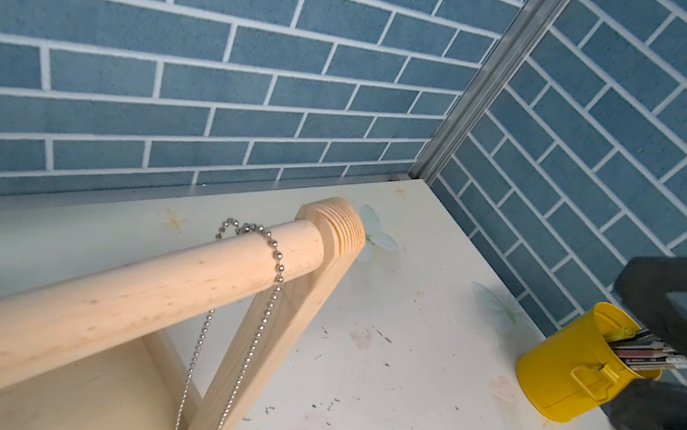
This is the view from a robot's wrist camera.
Prompt: Is the distance from the camera to pixel (x=244, y=113) smaller than the distance from the camera to pixel (x=159, y=401)? (yes/no)
Response: no

Prompt: Is pixel (x=203, y=307) further back in the scene than pixel (x=288, y=3)? (yes/no)
Response: no

Prompt: Depth reading at pixel (x=72, y=291)? Give it in cm. Number only.
Response: 9.5

Prompt: Let me know the depth of pixel (x=257, y=151). Give it in cm. Number only.
Response: 53.6

Prompt: Estimate depth: pixel (x=343, y=417). Give it in cm. Number only.
Response: 38.1

